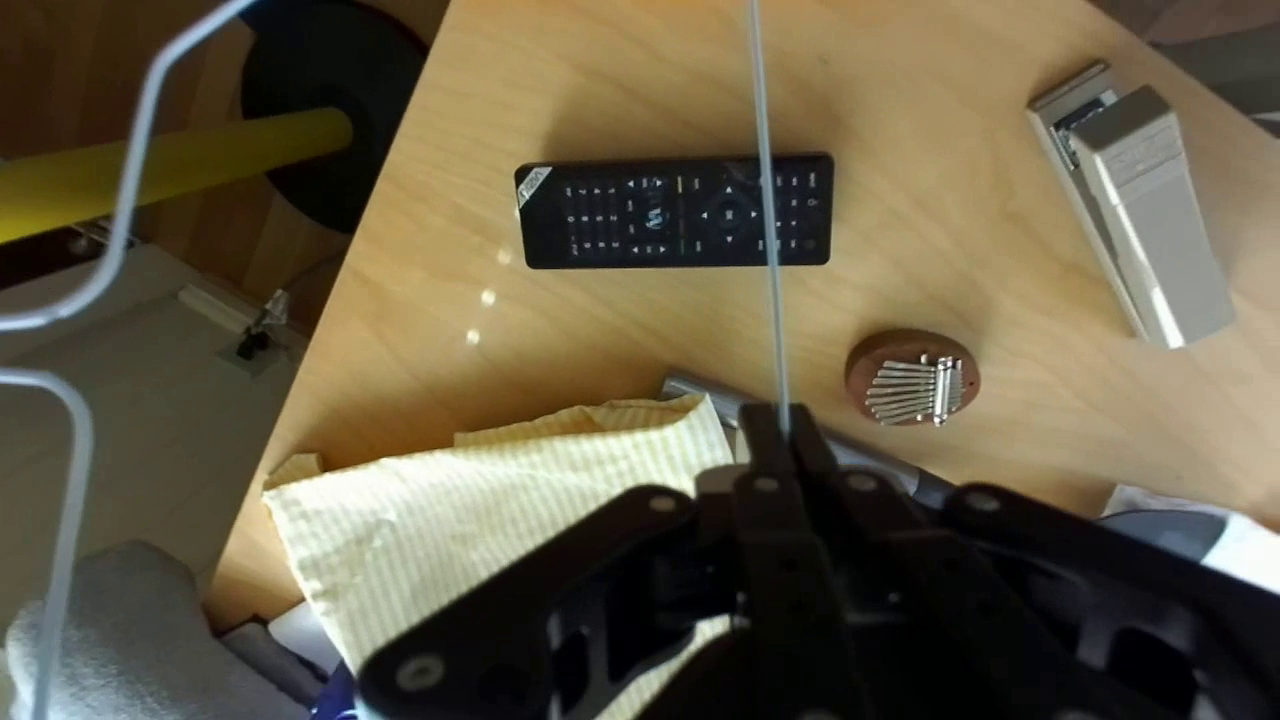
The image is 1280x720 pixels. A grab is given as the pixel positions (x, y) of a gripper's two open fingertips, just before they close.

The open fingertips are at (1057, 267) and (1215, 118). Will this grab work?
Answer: Yes

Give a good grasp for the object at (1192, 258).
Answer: [[1081, 247], [1200, 189]]

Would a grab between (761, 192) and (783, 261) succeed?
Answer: No

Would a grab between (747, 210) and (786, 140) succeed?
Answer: No

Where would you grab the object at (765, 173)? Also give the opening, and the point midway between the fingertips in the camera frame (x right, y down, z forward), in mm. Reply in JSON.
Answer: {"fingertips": [[733, 205], [807, 229]], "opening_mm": 40, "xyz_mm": [63, -74, 368]}

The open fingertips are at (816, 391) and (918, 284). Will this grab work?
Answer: No

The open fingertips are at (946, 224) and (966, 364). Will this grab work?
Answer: No

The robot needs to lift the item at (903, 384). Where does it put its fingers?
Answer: [[898, 314], [919, 429]]

